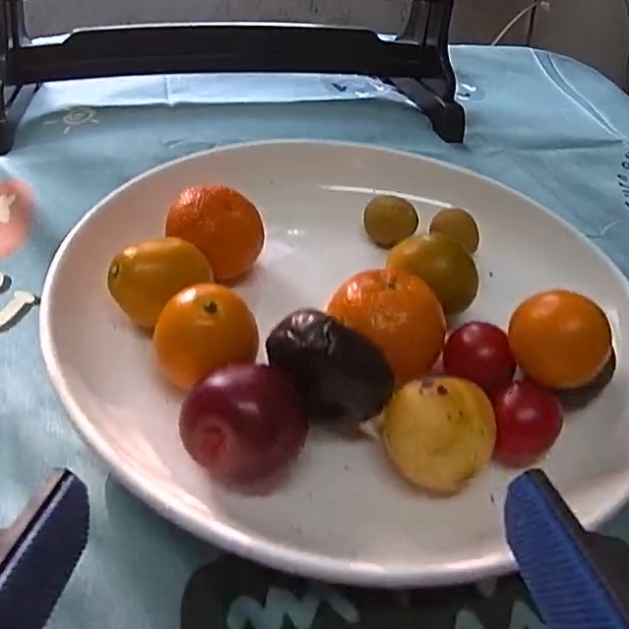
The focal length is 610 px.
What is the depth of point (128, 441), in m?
0.190
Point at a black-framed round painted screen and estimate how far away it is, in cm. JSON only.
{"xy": [235, 50], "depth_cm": 44.3}
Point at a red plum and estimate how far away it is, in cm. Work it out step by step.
Location: (243, 420)
Edges: (199, 468), (291, 381)
Apparent size = √((291 − 199)² + (468 − 381)²) = 127 px
Actual size ≈ 3.9 cm
Depth = focal length × actual size / apparent size = 610 × 3.9 / 127 = 18.7 cm
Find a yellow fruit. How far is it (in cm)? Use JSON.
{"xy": [438, 433], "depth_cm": 18.0}
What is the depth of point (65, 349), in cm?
20.2
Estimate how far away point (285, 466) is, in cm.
18.5
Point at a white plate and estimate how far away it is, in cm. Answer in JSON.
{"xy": [608, 473], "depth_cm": 18.5}
